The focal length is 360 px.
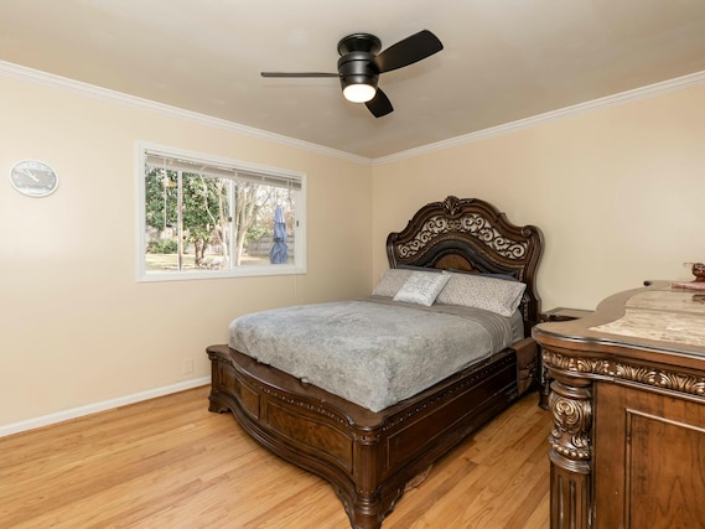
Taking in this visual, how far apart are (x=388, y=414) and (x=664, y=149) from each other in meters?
2.98

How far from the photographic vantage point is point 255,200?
381cm

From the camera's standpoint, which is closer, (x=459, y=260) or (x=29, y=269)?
(x=29, y=269)

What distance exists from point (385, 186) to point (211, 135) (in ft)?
7.49

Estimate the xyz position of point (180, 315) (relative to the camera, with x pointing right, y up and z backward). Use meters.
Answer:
(-1.57, -0.46, -3.21)

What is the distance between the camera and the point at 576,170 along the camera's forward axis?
10.6 ft

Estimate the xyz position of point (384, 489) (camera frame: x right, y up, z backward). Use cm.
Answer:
(15, -108, -170)

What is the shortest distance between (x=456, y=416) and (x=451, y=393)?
181 millimetres

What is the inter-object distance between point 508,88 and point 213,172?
267 cm

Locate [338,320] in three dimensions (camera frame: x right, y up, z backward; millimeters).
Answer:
(-98, -395, -2510)

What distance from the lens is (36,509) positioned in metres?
1.72

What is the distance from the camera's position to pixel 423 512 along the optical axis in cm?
174

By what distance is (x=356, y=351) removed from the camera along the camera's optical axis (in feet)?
6.15

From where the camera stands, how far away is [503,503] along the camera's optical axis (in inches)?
70.6

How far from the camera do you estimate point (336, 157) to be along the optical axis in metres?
4.44

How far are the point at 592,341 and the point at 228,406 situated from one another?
247cm

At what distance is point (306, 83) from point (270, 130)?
1156mm

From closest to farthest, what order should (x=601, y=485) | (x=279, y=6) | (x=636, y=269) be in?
(x=601, y=485) → (x=279, y=6) → (x=636, y=269)

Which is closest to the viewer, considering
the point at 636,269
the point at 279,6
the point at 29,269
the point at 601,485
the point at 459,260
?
the point at 601,485

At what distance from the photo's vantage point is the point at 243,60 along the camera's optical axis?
2.34m

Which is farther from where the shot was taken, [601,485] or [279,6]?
[279,6]

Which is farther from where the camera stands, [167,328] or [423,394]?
[167,328]

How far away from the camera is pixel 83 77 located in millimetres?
2562
